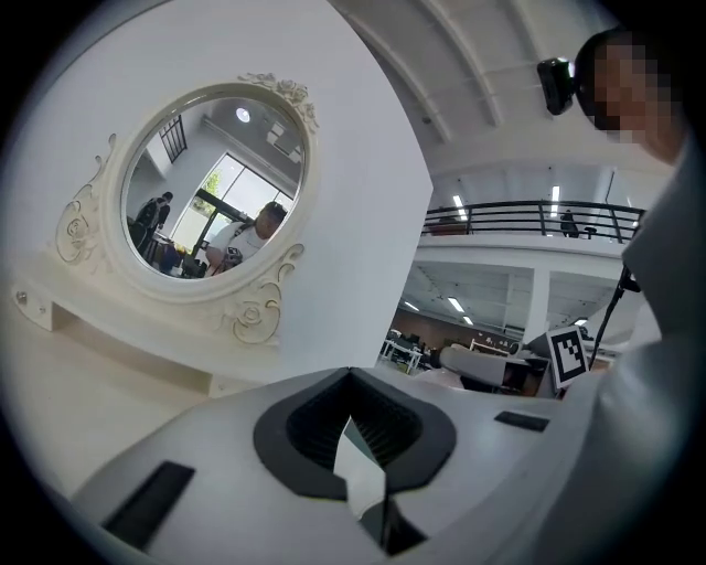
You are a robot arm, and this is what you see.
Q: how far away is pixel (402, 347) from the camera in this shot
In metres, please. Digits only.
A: 5.395
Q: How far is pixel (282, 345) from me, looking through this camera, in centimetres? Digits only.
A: 49.2
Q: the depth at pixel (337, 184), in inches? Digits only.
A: 21.4
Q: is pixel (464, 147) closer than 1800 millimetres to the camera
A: no
